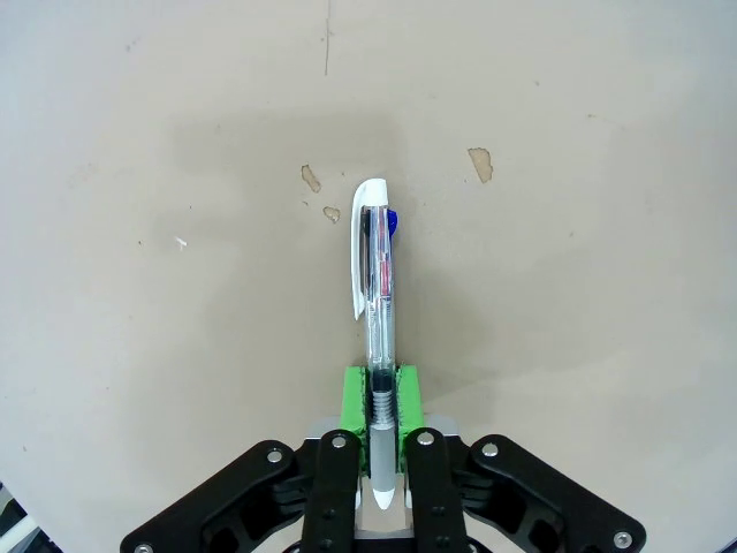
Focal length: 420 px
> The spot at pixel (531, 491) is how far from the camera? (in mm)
Approximately 86 millimeters.
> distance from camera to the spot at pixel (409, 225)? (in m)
Approximately 0.140 meters.
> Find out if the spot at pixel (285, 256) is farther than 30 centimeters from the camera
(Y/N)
N.
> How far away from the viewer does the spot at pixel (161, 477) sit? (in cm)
Approximately 17.8 centimeters.
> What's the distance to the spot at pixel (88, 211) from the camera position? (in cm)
Approximately 13.9 centimeters.
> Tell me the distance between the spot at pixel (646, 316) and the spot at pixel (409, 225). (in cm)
Approximately 11.0 centimeters.
